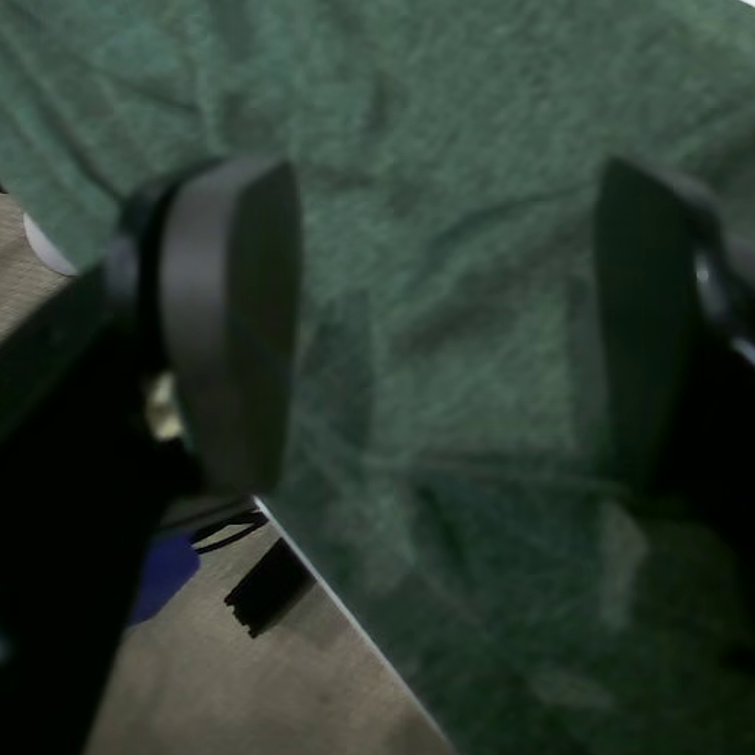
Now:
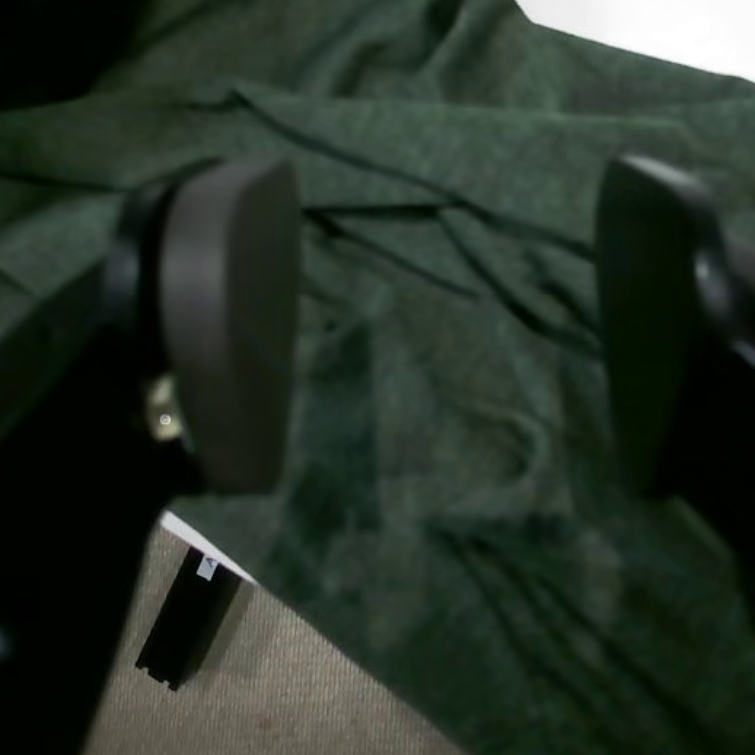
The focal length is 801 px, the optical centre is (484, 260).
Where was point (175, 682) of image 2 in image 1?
[256, 629]
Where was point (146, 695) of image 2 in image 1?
[224, 631]
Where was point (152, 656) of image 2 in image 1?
[243, 596]
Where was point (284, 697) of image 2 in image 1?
[349, 681]
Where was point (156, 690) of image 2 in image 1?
[235, 630]
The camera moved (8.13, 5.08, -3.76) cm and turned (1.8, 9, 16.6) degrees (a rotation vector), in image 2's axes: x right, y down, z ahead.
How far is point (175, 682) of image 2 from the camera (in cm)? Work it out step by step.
Match in image 1: (256, 629)
Lens distortion: small
With the camera's turn undone = (256, 629) rotated by (-1.8, -9, -16.6) degrees = (239, 751)
Disparity in y = 751 - 682 = 69 px
Pixels from centre = 751 - 260 = 491 px
Depth = (focal length * move down - pixels from centre * move ahead) / disparity = (801 * 5.08 - 491 * (-3.76)) / 69 = (4069.08 - (-1846.16)) / 69 = 5915.24 / 69 = 85.7 cm
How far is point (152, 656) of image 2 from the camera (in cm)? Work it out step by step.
Match in image 1: (243, 596)
Lens distortion: small
With the camera's turn undone = (243, 596) rotated by (-1.8, -9, -16.6) degrees = (215, 722)
Disparity in y = 722 - 656 = 66 px
Pixels from centre = 722 - 260 = 462 px
Depth = (focal length * move down - pixels from centre * move ahead) / disparity = (801 * 5.08 - 462 * (-3.76)) / 66 = (4069.08 - (-1737.12)) / 66 = 5806.2 / 66 = 88.0 cm
